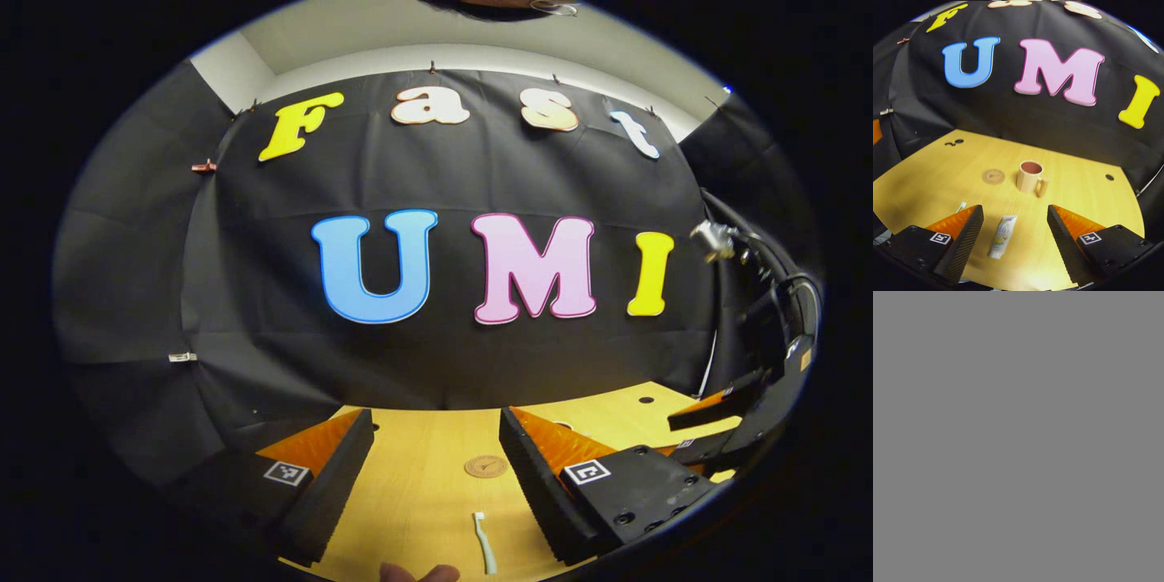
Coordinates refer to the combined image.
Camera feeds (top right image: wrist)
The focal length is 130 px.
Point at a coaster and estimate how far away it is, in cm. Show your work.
Position in the image: (993, 176)
Opposite edges: (982, 176), (1004, 176)
Span in pixels = 1004 − 982 = 22 px
Physical span ≈ 8.5 cm
Depth = focal length × physical span ÷ span in pixels = 130 × 8.5 ÷ 22 = 50.2 cm
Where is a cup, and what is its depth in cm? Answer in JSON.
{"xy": [1030, 176], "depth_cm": 37.1}
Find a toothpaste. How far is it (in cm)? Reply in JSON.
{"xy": [1002, 236], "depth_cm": 25.2}
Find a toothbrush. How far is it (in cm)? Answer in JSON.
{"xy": [961, 207], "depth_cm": 32.6}
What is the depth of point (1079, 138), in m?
0.587
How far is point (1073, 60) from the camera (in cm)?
36.2
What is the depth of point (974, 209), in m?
0.126
